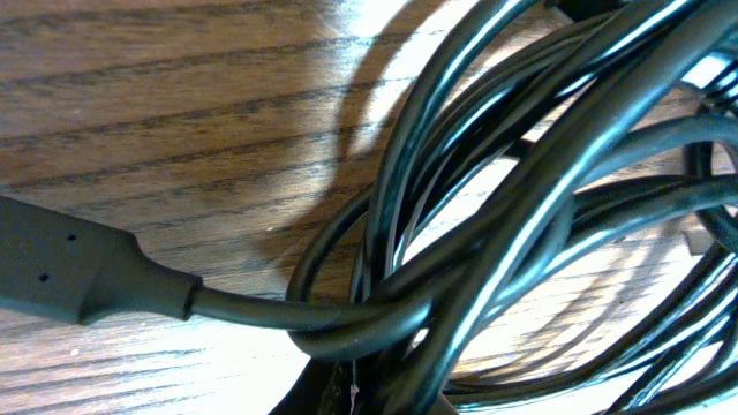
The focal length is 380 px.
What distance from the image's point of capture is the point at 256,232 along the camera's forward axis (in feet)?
0.248

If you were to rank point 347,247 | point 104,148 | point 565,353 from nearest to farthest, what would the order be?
point 104,148 → point 347,247 → point 565,353

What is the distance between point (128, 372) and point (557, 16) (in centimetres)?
11.6

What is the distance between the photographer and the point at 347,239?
80 millimetres

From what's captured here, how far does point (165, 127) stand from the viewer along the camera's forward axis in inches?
2.43

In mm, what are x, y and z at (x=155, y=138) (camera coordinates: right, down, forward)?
(-36, -12, 62)

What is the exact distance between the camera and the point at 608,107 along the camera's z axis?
46 millimetres

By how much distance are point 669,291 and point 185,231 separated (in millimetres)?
151

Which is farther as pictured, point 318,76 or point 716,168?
point 716,168

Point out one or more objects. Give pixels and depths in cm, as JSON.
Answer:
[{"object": "plug", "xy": [69, 271], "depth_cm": 6.3}]

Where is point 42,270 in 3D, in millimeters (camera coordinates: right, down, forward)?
(-56, 11, 63)

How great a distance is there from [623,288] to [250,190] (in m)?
0.119

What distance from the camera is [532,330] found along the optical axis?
0.116 metres

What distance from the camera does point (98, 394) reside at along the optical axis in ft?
0.277

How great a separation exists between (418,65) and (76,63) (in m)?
0.054

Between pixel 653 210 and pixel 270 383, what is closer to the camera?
pixel 653 210

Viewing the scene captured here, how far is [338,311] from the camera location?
0.060m

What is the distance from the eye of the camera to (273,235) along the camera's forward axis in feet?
0.253
